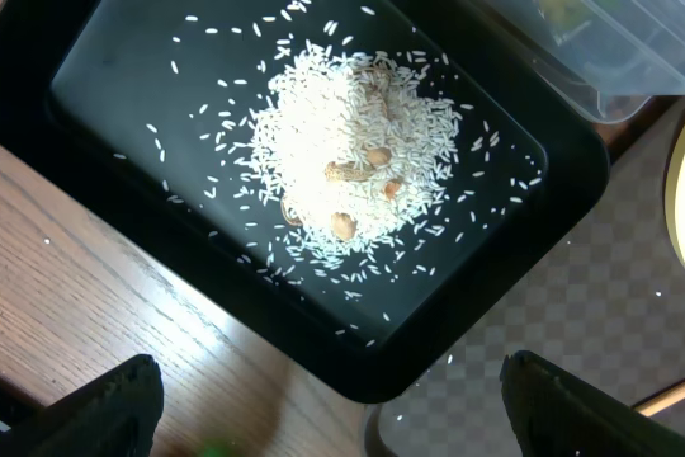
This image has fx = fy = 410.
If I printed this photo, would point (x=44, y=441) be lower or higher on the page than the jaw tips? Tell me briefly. Point (x=44, y=441) is lower in the photo.
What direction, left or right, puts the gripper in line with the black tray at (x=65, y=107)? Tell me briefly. Left, judging by the image.
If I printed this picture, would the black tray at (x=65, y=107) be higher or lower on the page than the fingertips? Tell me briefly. In the picture, the black tray at (x=65, y=107) appears higher than the fingertips.
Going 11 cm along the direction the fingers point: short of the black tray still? yes
